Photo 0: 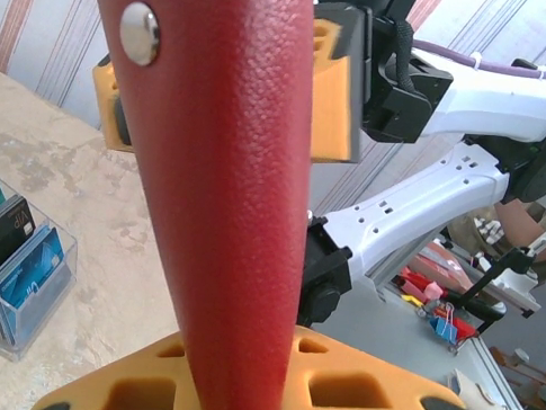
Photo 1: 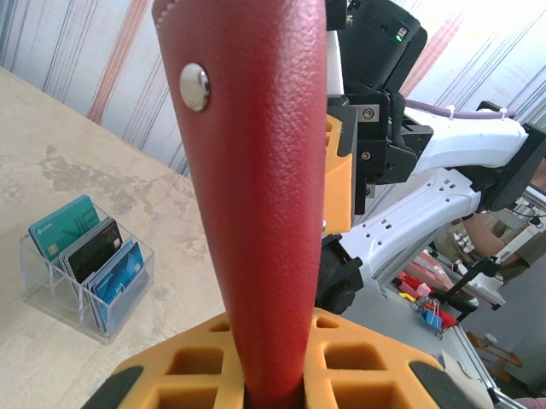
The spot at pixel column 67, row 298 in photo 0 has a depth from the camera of 397 mm.
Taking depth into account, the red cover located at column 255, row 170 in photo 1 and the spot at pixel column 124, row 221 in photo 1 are 493 mm apart.
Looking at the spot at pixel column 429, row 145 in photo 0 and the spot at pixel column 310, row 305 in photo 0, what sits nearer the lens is the spot at pixel column 310, row 305 in photo 0.
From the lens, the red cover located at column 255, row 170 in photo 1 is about 46 mm away.
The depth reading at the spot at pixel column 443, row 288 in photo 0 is 965 mm.
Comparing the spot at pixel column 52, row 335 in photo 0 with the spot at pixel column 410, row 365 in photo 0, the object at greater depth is the spot at pixel column 410, row 365 in photo 0.
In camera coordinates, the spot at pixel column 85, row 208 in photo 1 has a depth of 373 mm.
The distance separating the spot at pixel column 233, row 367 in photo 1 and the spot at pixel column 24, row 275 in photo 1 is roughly 334 mm.
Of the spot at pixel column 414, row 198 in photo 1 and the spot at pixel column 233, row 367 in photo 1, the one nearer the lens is the spot at pixel column 233, row 367 in photo 1.
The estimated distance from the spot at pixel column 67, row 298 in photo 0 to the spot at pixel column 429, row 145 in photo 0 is 605 mm.
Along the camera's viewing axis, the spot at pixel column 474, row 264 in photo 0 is 1333 mm out.
